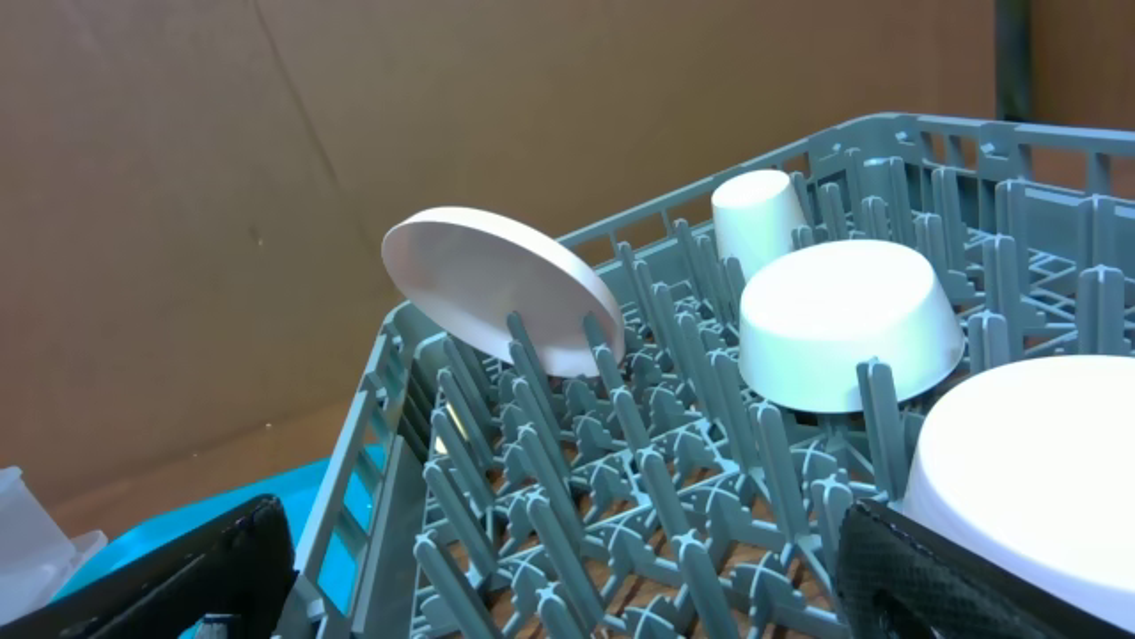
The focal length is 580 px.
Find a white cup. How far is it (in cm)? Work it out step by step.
Pixel: (758, 213)
Edges: (718, 237), (800, 204)
Size in pixels = √((800 - 718)² + (237 - 204)²) = 88 px
Actual size ≈ 6.1 cm
Depth = focal length × actual size / size in pixels = 580 × 6.1 / 88 = 40.2 cm
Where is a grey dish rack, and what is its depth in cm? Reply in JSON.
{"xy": [625, 512], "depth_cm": 33.3}
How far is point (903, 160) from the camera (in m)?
0.504
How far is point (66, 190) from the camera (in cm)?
54.4
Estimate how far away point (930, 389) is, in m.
0.282
